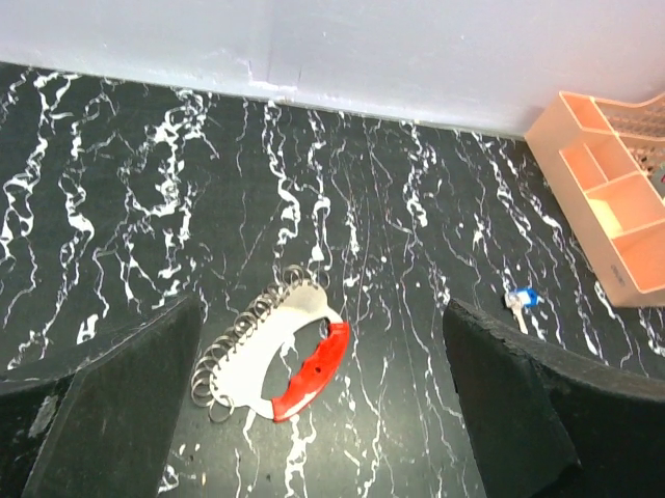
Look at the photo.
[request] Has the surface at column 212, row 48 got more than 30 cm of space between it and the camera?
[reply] Yes.
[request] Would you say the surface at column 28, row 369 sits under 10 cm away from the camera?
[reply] Yes.
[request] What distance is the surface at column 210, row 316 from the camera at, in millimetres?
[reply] It's roughly 387 mm from the lens.
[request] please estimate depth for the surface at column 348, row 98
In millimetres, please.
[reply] 612 mm, roughly.
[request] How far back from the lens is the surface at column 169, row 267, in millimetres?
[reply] I'd estimate 404 mm.
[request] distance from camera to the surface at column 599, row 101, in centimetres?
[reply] It's 64.2 cm away.
